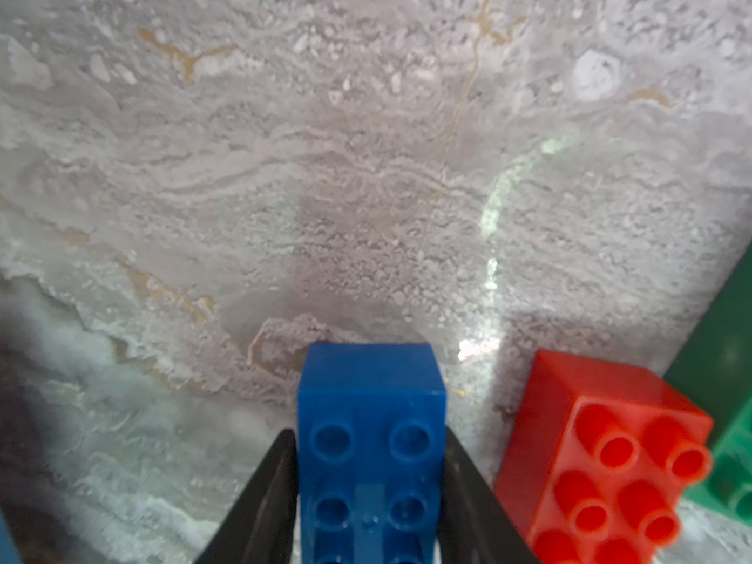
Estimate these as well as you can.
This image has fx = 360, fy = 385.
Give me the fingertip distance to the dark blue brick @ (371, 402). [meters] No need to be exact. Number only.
0.03

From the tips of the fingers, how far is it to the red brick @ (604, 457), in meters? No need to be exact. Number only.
0.05

